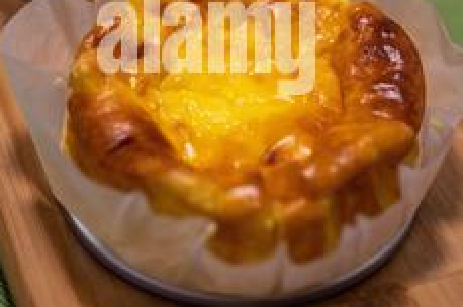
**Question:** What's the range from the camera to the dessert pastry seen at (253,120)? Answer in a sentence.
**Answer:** Looking through the camera, the dessert pastry seen at (253,120) is about 51.3 cm away.

